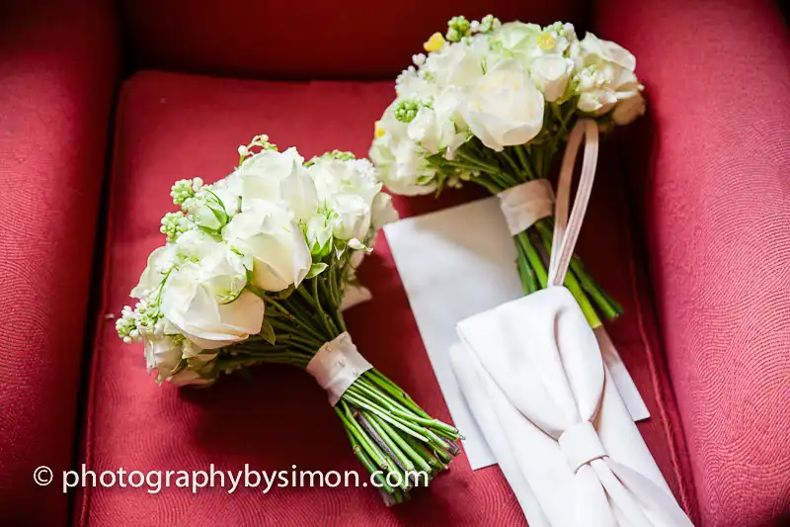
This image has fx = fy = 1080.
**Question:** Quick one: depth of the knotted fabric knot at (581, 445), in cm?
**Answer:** 79.4

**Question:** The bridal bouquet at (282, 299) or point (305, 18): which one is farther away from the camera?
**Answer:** point (305, 18)

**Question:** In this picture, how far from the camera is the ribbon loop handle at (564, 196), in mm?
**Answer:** 903

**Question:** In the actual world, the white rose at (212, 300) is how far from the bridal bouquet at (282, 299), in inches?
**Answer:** 3.0

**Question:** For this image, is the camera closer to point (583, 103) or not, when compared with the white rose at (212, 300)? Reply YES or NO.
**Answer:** NO

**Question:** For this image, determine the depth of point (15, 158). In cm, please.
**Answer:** 85.3

